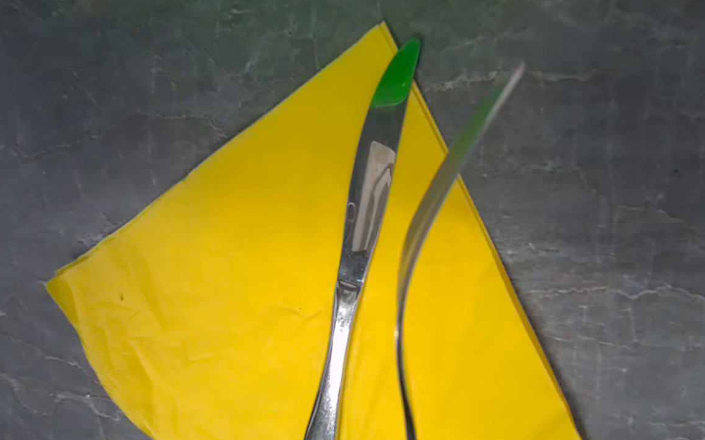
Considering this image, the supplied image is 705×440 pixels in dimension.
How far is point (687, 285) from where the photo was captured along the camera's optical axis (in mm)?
130

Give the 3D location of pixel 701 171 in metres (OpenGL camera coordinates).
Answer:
(0.118, 0.016, -0.126)

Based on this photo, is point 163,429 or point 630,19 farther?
point 163,429

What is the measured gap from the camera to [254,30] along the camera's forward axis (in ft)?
0.601

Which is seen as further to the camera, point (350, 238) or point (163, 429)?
point (163, 429)

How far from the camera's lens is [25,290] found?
0.838 ft

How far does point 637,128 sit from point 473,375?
105 millimetres

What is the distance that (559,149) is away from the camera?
0.469 ft

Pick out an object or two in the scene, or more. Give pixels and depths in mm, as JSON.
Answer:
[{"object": "fork", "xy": [432, 208], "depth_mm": 160}]

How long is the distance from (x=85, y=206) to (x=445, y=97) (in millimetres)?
186

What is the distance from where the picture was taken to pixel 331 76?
0.561 feet

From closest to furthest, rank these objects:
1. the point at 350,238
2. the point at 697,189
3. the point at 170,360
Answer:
the point at 697,189
the point at 350,238
the point at 170,360

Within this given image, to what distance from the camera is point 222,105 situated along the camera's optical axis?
7.60 inches

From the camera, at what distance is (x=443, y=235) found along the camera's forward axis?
160mm

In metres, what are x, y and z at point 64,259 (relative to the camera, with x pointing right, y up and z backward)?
(-0.148, -0.021, -0.241)

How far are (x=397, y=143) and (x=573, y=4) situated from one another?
0.243 feet

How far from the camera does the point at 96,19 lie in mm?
212

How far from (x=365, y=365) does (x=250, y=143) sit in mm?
102
